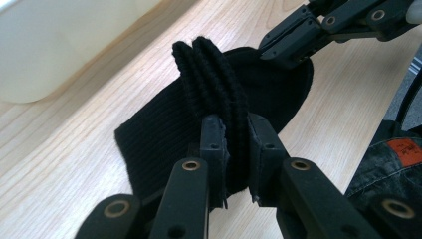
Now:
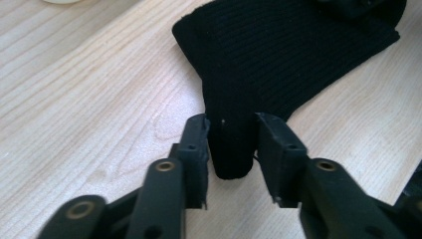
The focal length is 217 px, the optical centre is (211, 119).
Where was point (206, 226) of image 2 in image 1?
out of view
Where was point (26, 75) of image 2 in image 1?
[1, 172]
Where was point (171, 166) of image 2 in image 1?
on the gripper
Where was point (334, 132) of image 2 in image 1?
hidden
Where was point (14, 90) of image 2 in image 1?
out of view
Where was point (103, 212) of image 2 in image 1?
on the gripper
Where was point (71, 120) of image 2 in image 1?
[46, 209]
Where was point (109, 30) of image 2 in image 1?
[74, 120]
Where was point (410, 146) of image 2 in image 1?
hidden
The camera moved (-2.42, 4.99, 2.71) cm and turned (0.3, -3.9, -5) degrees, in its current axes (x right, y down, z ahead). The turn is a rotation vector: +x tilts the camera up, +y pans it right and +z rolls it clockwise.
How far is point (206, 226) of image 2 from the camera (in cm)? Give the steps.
Same point in image 1: out of view, so can't triangulate
Estimated depth ~ 11.5 cm
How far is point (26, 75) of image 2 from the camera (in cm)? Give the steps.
Same point in image 1: (1, 172)
Lens distortion: small
With the camera's turn undone = (1, 172) rotated by (-0.3, 3.9, 5) degrees = (24, 153)
Parallax in y = 153 - 75 = 78 px
Pixels from centre = 153 - 119 = 34 px
Depth = (focal length * move down - pixels from centre * move ahead) / parallax = (217 * 4.99 - 34 * 2.71) / 78 = (1082.83 - 92.14) / 78 = 990.69 / 78 = 12.7 cm
